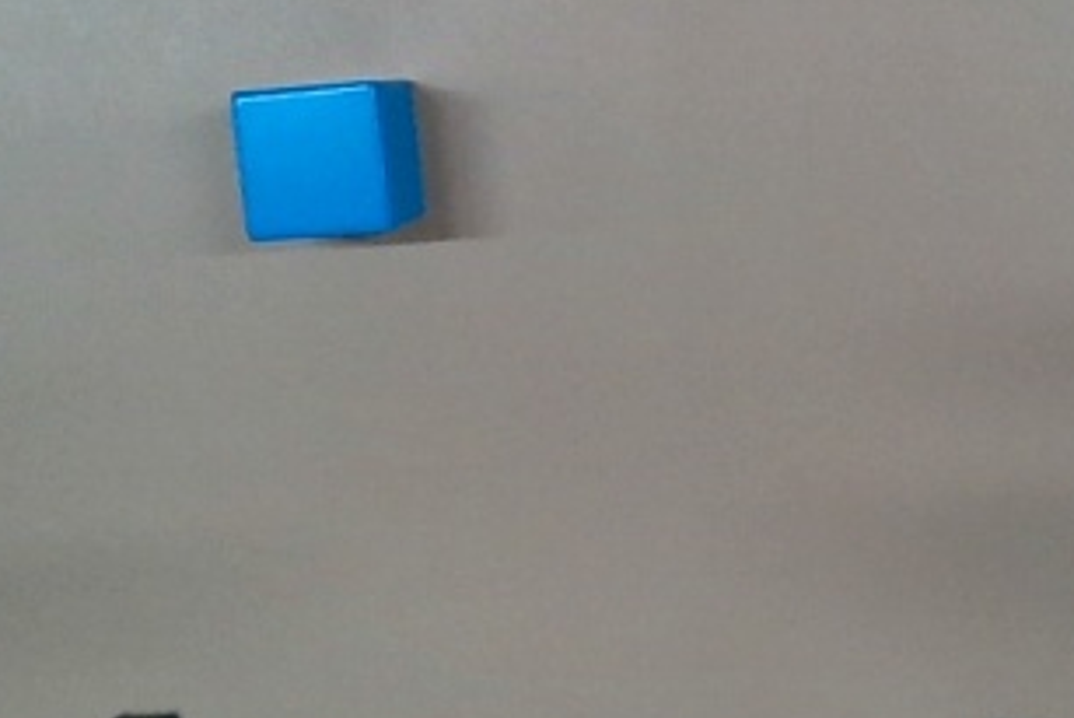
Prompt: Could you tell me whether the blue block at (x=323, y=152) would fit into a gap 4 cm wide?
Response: no

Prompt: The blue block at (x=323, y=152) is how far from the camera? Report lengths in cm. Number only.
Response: 44

